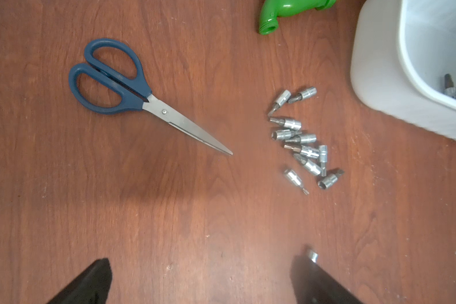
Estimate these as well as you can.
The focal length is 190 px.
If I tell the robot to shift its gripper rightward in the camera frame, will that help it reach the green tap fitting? Yes
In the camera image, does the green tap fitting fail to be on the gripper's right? No
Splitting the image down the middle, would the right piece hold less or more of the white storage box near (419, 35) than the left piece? More
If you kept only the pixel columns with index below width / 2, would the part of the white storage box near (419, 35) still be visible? No
